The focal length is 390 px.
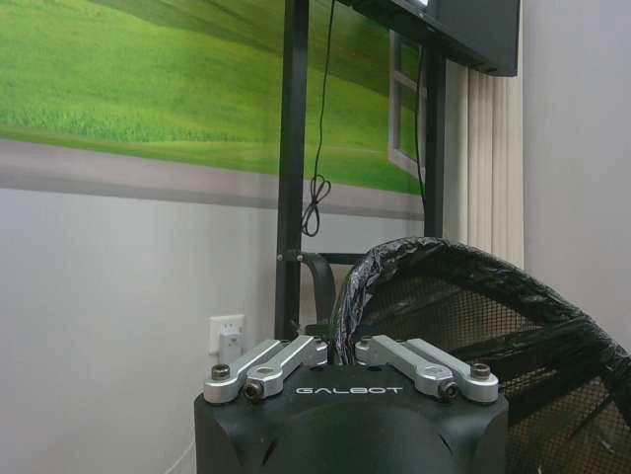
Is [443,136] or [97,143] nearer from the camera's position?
[97,143]

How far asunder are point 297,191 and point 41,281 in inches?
20.17

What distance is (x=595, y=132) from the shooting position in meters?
1.247

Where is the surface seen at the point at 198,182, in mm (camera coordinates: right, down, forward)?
(-264, -134, 859)

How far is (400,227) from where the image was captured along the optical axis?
1236 mm

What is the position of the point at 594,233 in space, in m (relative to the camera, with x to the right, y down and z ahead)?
(0.894, -0.029, 1.247)

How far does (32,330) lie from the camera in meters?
0.688

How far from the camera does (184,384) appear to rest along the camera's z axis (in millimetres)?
846

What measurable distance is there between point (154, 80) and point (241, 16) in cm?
27.8

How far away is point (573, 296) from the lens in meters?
1.291

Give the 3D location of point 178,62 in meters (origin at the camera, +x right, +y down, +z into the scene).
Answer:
(-0.300, -0.388, 0.831)

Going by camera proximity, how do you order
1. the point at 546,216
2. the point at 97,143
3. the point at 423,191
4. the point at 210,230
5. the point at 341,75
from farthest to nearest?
the point at 546,216 → the point at 423,191 → the point at 341,75 → the point at 210,230 → the point at 97,143

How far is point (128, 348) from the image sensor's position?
2.558ft

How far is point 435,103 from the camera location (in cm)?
114.8

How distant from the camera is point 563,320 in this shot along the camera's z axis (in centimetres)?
27.9

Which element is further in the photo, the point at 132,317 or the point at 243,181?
the point at 243,181

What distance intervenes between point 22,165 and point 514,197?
4.522 feet

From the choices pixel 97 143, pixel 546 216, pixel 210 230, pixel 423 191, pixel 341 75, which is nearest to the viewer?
pixel 97 143

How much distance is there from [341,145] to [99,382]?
810 mm

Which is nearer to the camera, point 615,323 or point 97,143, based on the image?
point 97,143

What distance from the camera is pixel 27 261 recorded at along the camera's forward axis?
683 mm

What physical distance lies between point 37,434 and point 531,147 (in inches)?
63.65

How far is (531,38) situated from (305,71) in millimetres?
1044
